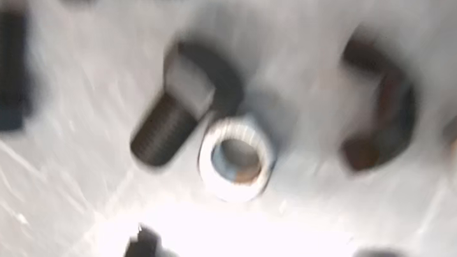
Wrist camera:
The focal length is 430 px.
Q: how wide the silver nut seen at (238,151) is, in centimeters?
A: 2.5 centimetres
